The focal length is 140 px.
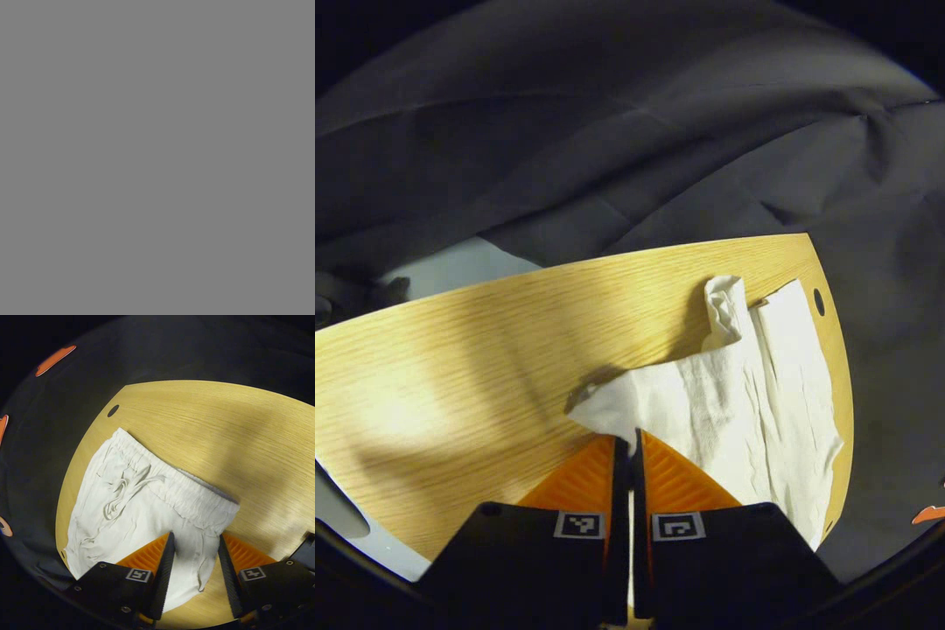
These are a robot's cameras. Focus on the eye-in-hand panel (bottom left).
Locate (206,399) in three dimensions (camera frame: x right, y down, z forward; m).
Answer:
(0.073, -0.141, 0.193)

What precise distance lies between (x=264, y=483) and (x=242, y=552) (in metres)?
0.09

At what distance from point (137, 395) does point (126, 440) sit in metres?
0.18

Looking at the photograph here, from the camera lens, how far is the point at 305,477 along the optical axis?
8.3 cm

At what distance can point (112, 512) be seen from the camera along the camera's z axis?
0.23 meters

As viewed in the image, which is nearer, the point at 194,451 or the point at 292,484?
the point at 292,484

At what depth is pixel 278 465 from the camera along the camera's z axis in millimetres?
107

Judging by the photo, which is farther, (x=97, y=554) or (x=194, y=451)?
(x=97, y=554)

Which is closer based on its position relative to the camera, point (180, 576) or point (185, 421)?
point (180, 576)

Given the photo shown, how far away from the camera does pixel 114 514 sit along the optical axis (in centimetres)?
22.5

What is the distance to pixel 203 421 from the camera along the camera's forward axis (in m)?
0.18

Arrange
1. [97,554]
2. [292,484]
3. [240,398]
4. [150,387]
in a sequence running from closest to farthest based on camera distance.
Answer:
[292,484]
[240,398]
[97,554]
[150,387]

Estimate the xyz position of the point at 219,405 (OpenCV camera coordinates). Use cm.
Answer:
(8.7, -11.6, 17.4)

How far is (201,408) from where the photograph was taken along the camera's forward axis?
193mm

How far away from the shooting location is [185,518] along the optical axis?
0.483 ft

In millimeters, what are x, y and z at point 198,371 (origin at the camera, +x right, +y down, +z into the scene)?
(121, -446, 388)

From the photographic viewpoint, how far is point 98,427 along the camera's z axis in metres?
0.41

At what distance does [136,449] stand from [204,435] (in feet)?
0.39

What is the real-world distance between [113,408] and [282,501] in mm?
491

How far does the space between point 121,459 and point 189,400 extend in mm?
174

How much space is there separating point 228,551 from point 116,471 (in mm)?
227

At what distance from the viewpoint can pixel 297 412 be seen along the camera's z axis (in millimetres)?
95

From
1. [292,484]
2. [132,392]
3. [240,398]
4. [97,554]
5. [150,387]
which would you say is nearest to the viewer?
[292,484]
